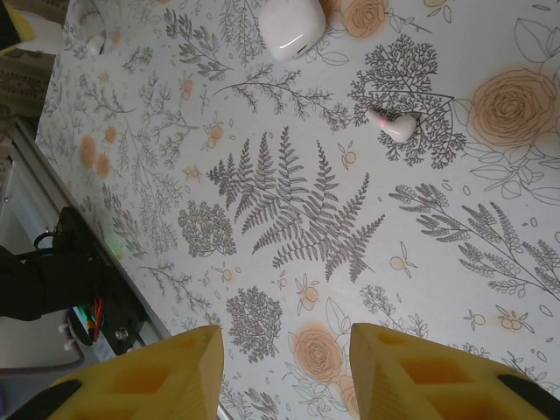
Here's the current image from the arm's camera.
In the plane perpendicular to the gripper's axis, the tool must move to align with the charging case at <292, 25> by 0.7cm to the right and 8.7cm up.
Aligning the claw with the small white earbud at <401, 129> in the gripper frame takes 6.8cm to the right and 3.1cm up.
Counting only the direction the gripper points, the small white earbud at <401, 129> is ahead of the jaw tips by 12.8cm.
